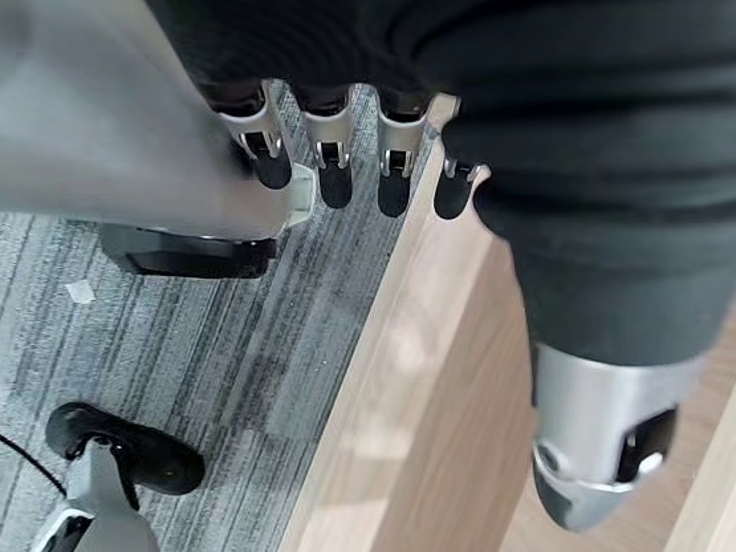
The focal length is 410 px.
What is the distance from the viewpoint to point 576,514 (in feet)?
0.248

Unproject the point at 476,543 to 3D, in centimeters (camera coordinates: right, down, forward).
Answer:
(16.7, 41.0, 61.2)

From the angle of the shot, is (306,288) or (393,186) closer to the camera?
(393,186)

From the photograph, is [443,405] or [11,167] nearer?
[11,167]

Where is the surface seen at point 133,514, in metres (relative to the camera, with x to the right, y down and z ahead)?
(-0.195, 0.197, 0.330)

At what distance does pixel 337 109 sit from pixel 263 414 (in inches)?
20.24

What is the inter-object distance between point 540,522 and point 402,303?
40.0 centimetres

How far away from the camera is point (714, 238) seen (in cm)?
4.7

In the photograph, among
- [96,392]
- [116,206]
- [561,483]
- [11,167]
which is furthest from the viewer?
[96,392]

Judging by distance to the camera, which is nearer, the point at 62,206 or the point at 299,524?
the point at 62,206

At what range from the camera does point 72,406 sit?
47.7cm

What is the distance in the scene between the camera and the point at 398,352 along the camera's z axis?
54.3 centimetres

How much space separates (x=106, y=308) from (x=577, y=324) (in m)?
0.554

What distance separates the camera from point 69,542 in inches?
11.12

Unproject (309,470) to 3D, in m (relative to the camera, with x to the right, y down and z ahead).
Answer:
(-0.084, 0.278, 0.576)

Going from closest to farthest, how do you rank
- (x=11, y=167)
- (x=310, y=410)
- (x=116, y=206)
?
1. (x=11, y=167)
2. (x=116, y=206)
3. (x=310, y=410)

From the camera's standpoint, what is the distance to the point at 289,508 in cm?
58.6

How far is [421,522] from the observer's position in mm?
576

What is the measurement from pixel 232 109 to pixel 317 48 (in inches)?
2.26

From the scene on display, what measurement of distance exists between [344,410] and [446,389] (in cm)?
14.4

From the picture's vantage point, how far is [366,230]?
23.09 inches

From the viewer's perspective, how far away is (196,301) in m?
0.524

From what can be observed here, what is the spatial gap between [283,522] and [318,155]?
0.601 meters
